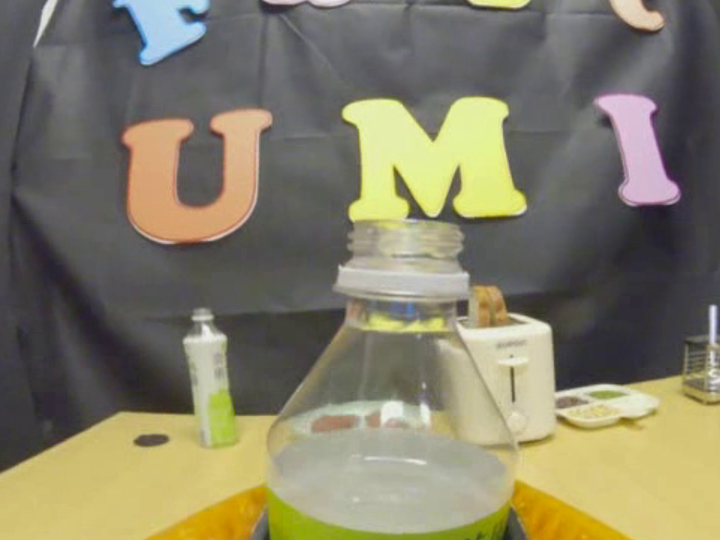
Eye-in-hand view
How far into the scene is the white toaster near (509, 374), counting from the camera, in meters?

0.531 m

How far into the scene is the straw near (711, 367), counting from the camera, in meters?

0.557 m

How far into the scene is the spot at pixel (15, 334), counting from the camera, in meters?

0.741 m

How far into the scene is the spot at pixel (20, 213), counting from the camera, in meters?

0.781 m

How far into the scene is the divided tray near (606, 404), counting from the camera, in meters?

0.599 m

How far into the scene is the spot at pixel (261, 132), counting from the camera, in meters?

0.886 m

